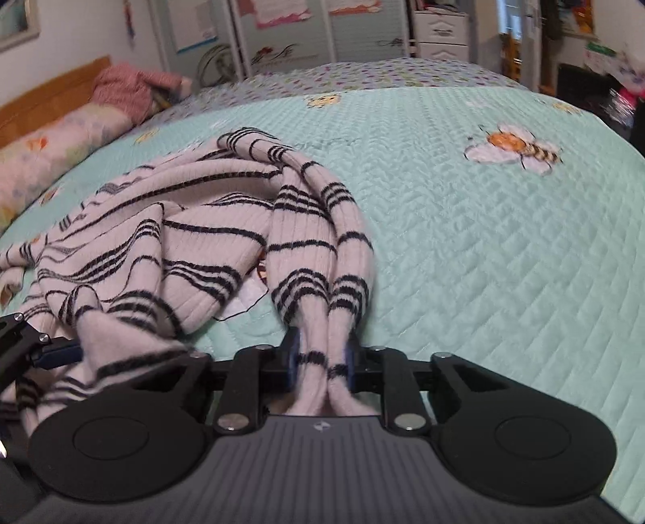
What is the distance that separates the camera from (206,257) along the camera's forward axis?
0.617 ft

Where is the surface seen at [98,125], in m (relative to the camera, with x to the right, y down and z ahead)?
(-0.905, -0.553, 0.848)

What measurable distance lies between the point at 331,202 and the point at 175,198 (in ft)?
0.50

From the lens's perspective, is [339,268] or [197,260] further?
[197,260]

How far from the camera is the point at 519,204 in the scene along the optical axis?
217 mm

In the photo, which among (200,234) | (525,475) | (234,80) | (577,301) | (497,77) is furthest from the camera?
(234,80)

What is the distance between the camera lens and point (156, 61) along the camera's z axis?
1.81m

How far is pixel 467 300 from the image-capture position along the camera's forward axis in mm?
157

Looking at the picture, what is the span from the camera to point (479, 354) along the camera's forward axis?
0.430ft

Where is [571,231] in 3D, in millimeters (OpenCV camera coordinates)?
(198, -26, 182)

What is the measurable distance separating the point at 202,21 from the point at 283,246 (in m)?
2.55

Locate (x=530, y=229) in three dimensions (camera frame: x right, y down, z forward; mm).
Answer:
(158, -27, 192)

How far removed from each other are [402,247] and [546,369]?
0.398 ft

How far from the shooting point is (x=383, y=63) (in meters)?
1.02

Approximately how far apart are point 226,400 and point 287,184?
0.18 meters

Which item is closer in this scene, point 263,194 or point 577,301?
point 577,301

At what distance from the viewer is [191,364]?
8.1 centimetres

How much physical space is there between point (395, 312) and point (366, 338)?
2.4 cm

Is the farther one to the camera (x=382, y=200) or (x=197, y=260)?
(x=382, y=200)

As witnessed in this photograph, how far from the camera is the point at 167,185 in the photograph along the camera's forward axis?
9.82 inches

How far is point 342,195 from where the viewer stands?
0.646ft

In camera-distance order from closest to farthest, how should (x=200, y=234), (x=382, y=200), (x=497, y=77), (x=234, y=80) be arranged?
(x=200, y=234) → (x=382, y=200) → (x=497, y=77) → (x=234, y=80)

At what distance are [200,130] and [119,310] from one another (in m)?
0.60
